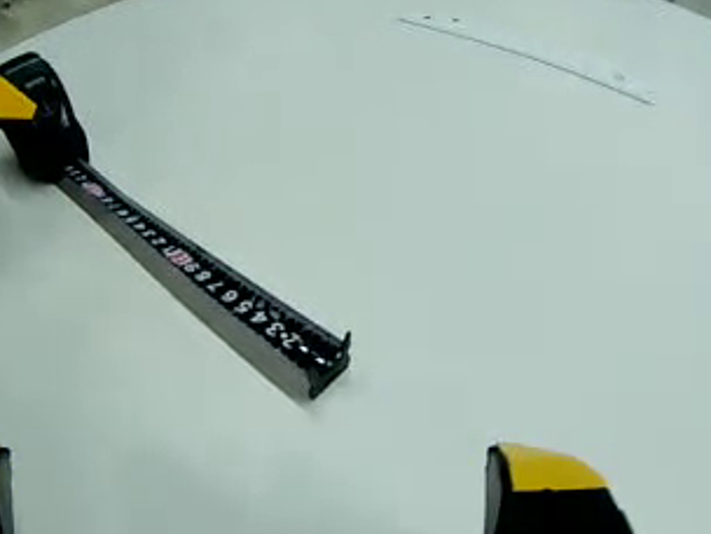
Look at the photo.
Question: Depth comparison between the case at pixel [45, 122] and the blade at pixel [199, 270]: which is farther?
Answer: The case is the farther one.

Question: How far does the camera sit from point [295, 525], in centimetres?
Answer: 16.4 cm.

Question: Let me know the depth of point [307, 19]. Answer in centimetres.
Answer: Somewhere near 51.5 cm.

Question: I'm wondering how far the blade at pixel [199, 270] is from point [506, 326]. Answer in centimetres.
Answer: I'd say 15.2 cm.

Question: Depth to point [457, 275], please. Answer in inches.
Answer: Looks like 9.9 in.

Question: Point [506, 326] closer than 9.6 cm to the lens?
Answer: no

